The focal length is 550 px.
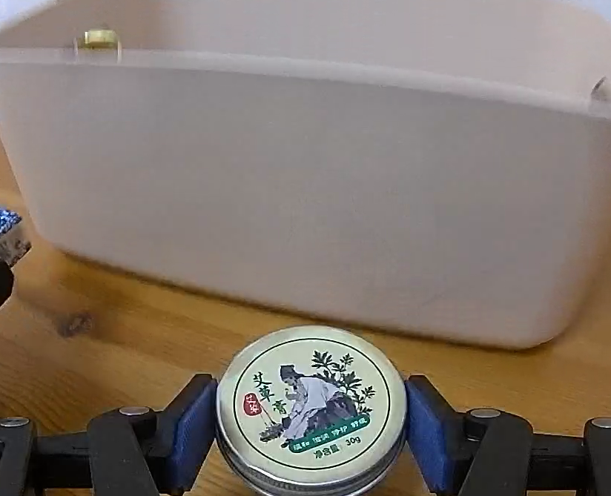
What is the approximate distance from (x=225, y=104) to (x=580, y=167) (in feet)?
0.365

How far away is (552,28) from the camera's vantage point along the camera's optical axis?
11.42 inches

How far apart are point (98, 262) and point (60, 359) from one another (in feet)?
0.175

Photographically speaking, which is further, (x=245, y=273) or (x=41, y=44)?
(x=41, y=44)

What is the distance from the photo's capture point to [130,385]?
214mm

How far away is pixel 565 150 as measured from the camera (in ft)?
0.492

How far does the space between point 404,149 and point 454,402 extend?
0.104 meters

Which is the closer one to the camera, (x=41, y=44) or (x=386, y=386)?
(x=386, y=386)

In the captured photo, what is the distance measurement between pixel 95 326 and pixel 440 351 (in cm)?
15.4

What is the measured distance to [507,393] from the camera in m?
0.209

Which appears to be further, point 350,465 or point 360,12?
point 360,12

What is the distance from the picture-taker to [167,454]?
93 mm

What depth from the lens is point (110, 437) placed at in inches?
3.39

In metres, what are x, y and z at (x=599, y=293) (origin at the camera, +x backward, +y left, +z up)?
(-0.254, -0.149, -0.022)

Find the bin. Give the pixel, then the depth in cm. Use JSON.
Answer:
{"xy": [316, 187], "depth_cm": 18.2}

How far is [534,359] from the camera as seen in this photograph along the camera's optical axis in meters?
0.223

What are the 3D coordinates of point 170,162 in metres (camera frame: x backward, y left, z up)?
(-0.193, 0.048, 0.031)

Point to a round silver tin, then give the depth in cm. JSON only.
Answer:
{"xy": [312, 420], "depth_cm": 12.2}

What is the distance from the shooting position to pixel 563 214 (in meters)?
0.166
